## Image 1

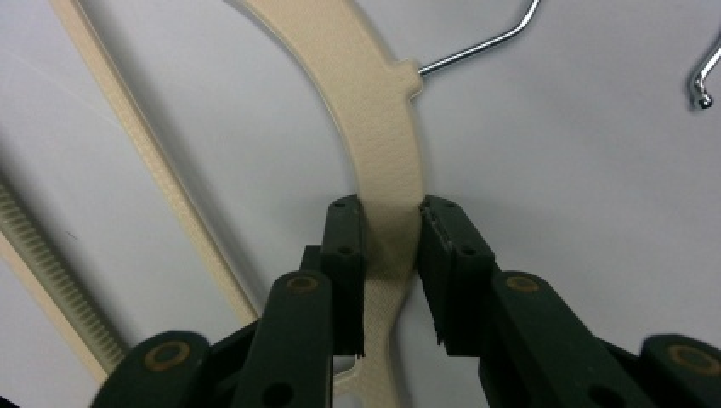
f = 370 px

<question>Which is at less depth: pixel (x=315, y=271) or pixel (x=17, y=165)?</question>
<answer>pixel (x=315, y=271)</answer>
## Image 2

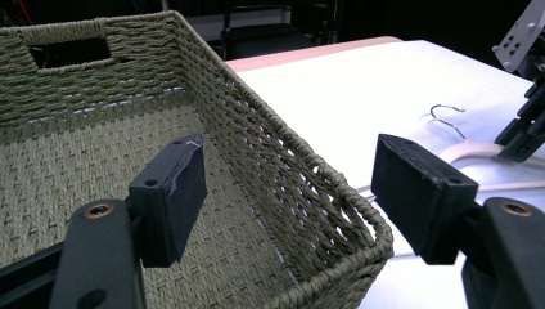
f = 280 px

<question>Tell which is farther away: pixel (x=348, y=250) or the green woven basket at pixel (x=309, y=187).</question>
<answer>green woven basket at pixel (x=309, y=187)</answer>
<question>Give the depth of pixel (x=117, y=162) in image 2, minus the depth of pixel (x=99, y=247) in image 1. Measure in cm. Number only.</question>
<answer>19.1</answer>
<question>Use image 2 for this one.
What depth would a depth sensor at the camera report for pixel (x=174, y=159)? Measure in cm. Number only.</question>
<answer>8.6</answer>
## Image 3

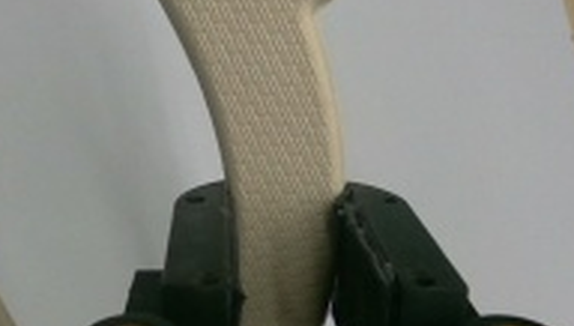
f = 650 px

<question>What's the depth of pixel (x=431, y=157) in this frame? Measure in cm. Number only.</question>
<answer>29.8</answer>
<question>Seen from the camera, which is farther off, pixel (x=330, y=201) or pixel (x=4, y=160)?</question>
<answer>pixel (x=4, y=160)</answer>
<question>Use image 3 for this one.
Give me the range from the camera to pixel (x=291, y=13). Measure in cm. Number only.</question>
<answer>8.4</answer>
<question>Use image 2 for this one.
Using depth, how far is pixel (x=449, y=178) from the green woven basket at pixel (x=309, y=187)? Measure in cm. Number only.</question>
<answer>9.7</answer>
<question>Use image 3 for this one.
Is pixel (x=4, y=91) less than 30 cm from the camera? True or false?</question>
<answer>true</answer>
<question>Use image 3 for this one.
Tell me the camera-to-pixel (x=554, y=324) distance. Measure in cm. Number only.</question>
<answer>33.1</answer>
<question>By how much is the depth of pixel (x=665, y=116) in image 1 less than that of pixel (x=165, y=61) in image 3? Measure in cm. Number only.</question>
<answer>12.3</answer>
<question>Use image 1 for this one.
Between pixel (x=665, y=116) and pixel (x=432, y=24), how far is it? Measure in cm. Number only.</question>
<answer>6.5</answer>
